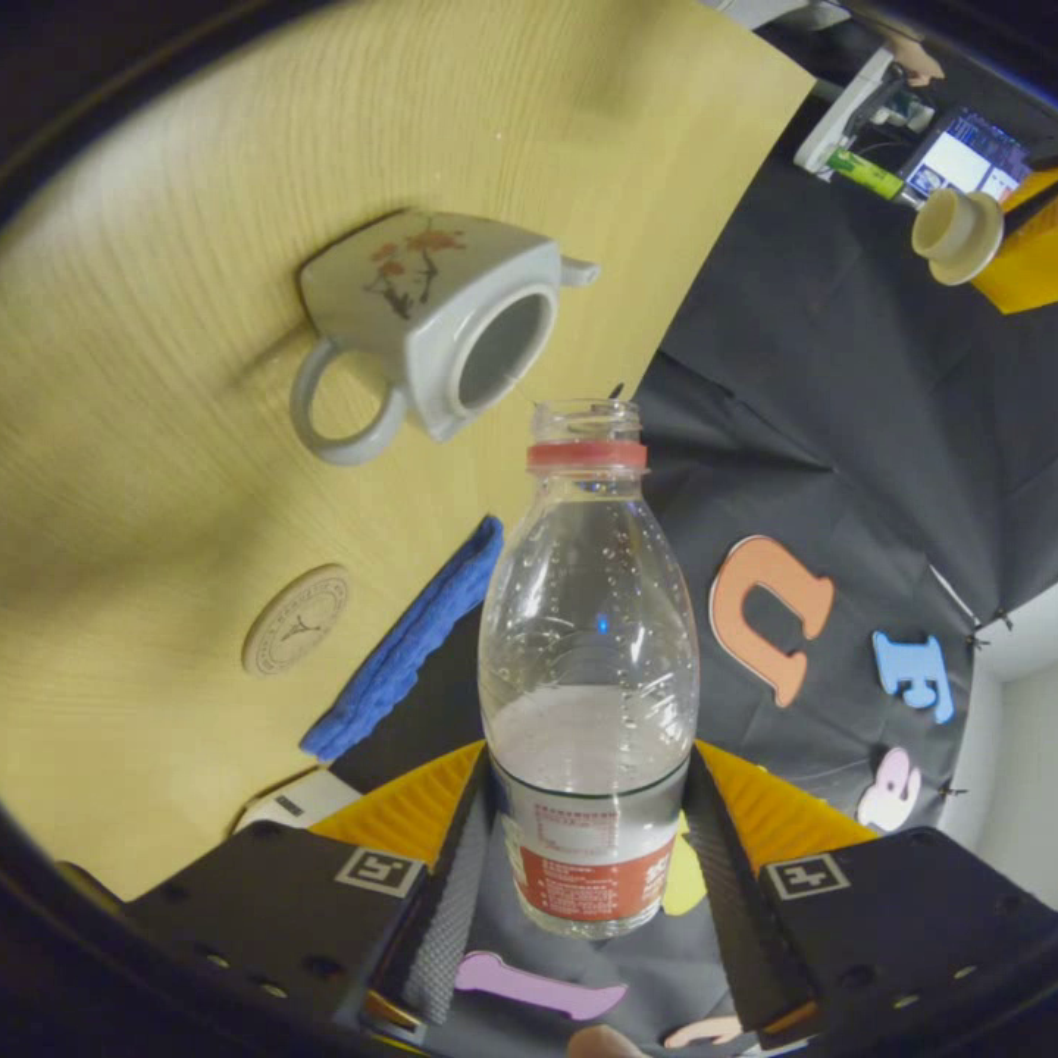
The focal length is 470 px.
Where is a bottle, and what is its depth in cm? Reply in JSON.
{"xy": [585, 629], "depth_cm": 10.2}
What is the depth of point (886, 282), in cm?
72.5
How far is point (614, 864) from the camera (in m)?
0.10
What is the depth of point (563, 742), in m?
0.10
